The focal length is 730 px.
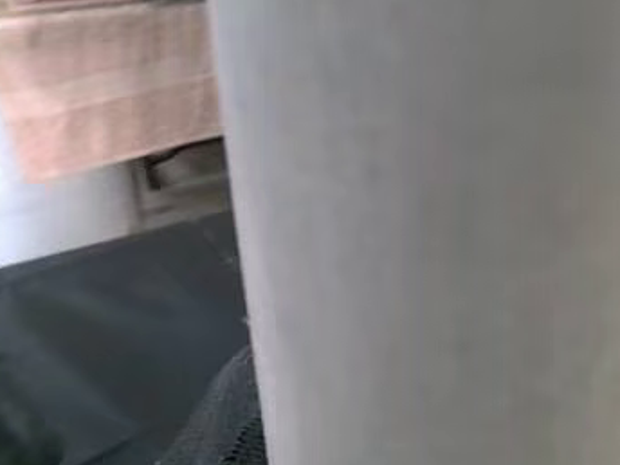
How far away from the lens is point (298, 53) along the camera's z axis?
0.156ft

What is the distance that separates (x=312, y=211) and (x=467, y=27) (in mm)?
17

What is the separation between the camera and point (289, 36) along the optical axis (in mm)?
48

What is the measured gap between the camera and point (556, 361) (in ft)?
0.164

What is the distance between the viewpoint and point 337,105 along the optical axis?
0.047m

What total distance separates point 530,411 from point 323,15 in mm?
31

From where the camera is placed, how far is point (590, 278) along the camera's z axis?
47mm

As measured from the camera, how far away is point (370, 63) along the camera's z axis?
0.045 m

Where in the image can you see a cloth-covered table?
[101,92]

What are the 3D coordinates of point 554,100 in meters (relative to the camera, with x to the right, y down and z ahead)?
(0.015, -0.008, 0.043)

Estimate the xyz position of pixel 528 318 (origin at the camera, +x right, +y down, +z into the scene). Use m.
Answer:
(0.015, 0.006, 0.049)

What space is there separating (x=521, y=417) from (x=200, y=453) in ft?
0.104

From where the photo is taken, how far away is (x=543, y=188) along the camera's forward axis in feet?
0.148

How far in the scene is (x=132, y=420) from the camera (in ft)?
1.178
